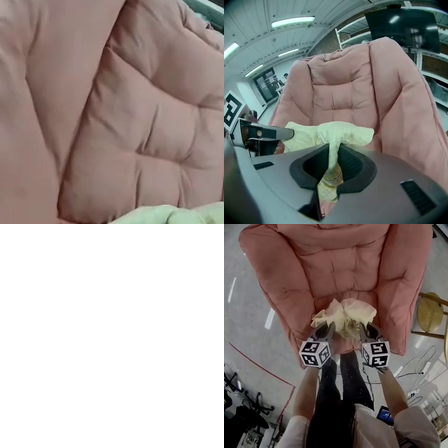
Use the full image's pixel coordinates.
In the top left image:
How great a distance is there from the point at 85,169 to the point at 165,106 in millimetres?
189

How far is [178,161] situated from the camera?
313 mm

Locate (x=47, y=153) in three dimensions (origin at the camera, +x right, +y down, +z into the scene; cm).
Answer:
(-8.2, 4.8, 21.2)

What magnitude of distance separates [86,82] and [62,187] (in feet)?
0.507

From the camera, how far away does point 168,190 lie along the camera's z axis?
28.0 centimetres

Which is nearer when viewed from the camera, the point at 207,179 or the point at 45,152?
the point at 45,152

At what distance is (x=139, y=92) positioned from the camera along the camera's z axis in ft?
0.983

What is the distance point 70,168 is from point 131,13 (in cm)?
27.4

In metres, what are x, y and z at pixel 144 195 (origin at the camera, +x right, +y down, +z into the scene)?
(0.049, 0.150, 0.269)

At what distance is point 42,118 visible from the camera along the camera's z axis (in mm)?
200

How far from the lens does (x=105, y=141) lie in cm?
26.8

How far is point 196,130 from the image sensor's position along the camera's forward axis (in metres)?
0.317

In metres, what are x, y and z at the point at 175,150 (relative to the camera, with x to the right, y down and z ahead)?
(0.125, 0.077, 0.310)

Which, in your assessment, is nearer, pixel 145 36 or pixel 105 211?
pixel 105 211

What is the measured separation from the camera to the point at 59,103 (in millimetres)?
220

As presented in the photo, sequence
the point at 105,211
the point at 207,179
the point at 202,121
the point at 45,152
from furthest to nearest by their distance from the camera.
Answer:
the point at 202,121 > the point at 207,179 > the point at 105,211 > the point at 45,152

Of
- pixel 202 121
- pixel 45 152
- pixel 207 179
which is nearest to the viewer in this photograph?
pixel 45 152

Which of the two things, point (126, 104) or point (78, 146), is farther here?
point (126, 104)

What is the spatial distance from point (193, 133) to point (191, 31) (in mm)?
212

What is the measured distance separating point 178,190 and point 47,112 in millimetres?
267

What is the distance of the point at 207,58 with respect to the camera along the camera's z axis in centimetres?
29.8

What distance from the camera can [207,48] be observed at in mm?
297

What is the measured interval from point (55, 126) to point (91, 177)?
0.304 ft
